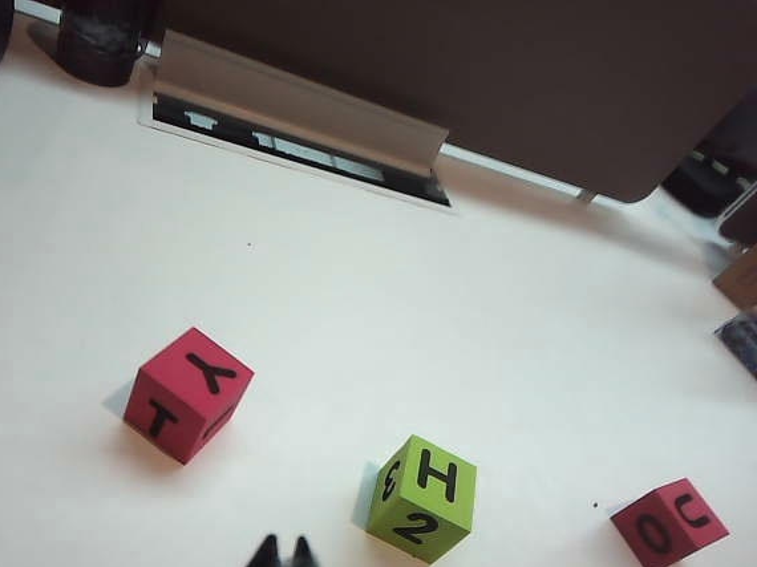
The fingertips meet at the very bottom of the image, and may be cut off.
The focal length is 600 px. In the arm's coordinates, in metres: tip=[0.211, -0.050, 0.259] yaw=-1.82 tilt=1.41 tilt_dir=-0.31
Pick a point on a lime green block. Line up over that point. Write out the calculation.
Lime green block: pixel (421, 509)
Going straight down, the gripper lands: below the picture
Gap right in the picture: about 0.138 m
Gap up in the picture: about 0.164 m
Picture right, in the arm's axes = (cos(yaw), sin(yaw)) = (cos(-1.82), sin(-1.82)) = (-0.247, -0.969)
Picture up, in the arm's axes = (-sin(yaw), cos(yaw)) = (0.969, -0.247)
Move = gap right * picture right + gap up * picture up = 0.138 * (-0.247, -0.969) + 0.164 * (0.969, -0.247) = (0.125, -0.174) m
New position = tip + move = (0.211, -0.050) + (0.125, -0.174) = (0.336, -0.224) m
Distance to move = sqrt(0.125^2 + (-0.174)^2) = 0.214 m
Lined up before moving (within 0.02 m)? 0.214 >= 0.02, so no
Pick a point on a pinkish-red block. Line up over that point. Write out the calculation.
Pinkish-red block: pixel (189, 389)
Going straight down, the gripper lands: below the picture
Gap right in the picture: about -0.016 m
Gap up in the picture: about 0.195 m
Picture right, in the arm's axes = (cos(yaw), sin(yaw)) = (cos(-1.82), sin(-1.82)) = (-0.247, -0.969)
Picture up, in the arm's axes = (-sin(yaw), cos(yaw)) = (0.969, -0.247)
Move = gap right * picture right + gap up * picture up = -0.016 * (-0.247, -0.969) + 0.195 * (0.969, -0.247) = (0.193, -0.033) m
New position = tip + move = (0.211, -0.050) + (0.193, -0.033) = (0.404, -0.083) m
Distance to move = sqrt(0.193^2 + (-0.033)^2) = 0.196 m
Lined up before moving (within 0.02 m)? 0.196 >= 0.02, so no
